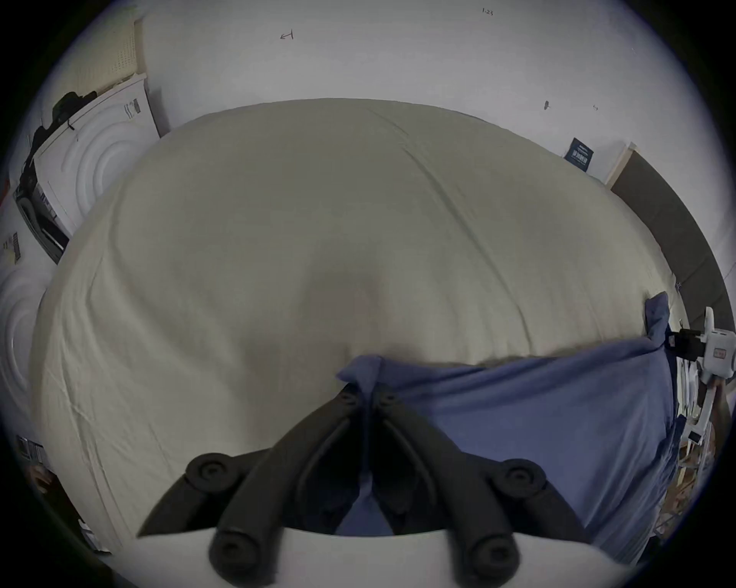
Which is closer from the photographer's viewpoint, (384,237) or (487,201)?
(384,237)

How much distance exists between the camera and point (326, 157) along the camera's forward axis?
0.739ft

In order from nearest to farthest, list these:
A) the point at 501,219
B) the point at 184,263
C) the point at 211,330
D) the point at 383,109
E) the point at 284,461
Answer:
the point at 284,461 → the point at 211,330 → the point at 184,263 → the point at 501,219 → the point at 383,109

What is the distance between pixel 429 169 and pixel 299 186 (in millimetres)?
150

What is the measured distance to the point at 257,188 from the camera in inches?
7.41

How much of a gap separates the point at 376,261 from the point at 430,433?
0.363ft

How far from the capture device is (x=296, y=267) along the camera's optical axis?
14.2 cm

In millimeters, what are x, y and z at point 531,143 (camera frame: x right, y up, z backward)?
(598, 558, -517)

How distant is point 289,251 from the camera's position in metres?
0.148

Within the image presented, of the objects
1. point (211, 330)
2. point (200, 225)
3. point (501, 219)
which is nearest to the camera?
point (211, 330)

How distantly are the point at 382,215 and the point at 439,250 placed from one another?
0.055 m

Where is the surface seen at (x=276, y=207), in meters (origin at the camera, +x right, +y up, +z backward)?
(-0.082, 0.078, -0.172)

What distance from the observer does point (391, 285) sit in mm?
140

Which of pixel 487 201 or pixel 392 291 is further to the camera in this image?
pixel 487 201

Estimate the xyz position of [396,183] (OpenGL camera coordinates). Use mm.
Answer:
(29, 113, -201)

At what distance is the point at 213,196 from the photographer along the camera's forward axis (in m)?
0.183

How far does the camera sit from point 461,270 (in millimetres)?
151

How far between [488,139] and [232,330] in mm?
589

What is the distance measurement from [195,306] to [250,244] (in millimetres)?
64

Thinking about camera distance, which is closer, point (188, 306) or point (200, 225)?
point (188, 306)

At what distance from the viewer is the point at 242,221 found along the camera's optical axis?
0.163 meters

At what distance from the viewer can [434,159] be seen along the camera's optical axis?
24.5cm

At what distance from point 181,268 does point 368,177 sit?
19.6cm
